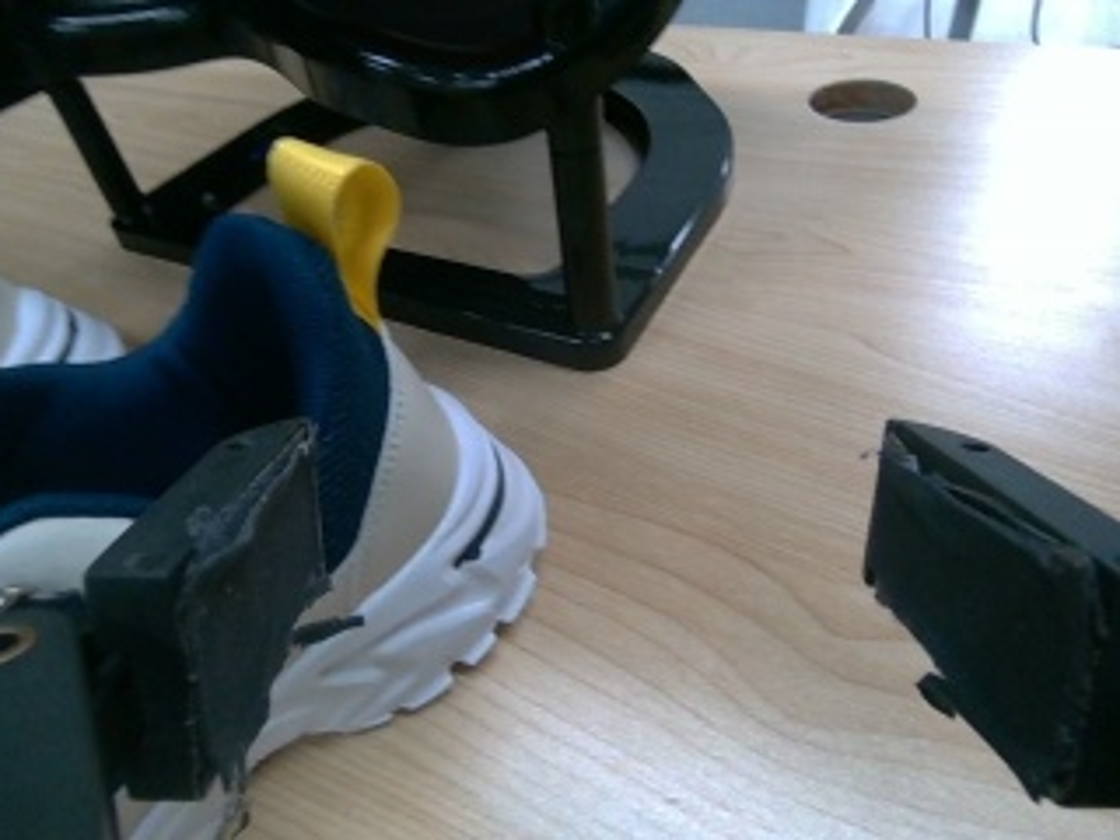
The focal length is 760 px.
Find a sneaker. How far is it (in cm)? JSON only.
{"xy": [15, 467], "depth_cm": 15.3}
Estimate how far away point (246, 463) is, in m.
0.085
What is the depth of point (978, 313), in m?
0.254
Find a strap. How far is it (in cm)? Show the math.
Position in the image: (334, 187)
Edge pixels: (320, 241), (395, 183)
Apparent size = √((395 - 320)² + (241 - 183)²) = 95 px
Real size ≈ 1.9 cm
Depth = focal length · real size / apparent size = 760 · 1.9 / 95 = 15.2 cm
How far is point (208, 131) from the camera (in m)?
0.456
